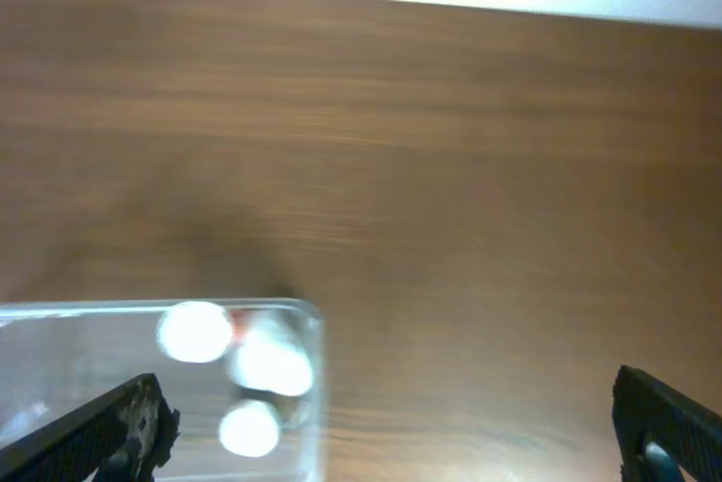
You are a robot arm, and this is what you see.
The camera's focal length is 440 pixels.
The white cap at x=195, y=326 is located nineteen centimetres from the end effector's fingertips.
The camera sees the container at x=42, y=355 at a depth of thirty-eight centimetres.
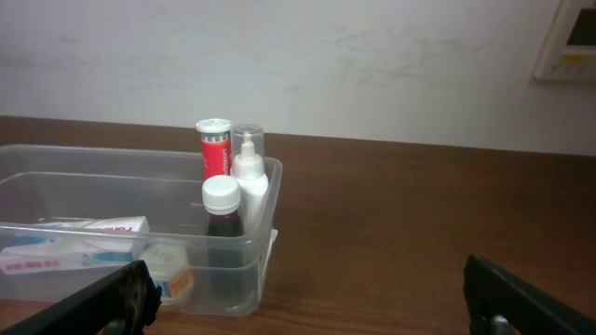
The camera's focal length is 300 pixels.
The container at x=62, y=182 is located thirty-eight centimetres from the end effector's fingertips.
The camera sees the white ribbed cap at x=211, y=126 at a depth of twenty-nine centimetres.
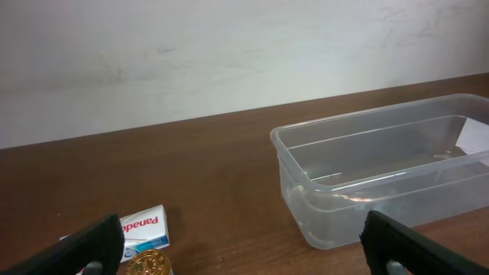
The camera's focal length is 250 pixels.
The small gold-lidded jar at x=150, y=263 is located seventeen centimetres from the end effector's fingertips.
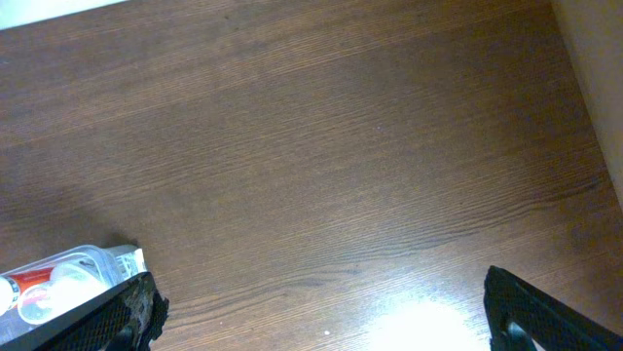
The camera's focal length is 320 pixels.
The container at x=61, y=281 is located twenty-nine centimetres from the end effector's fingertips.
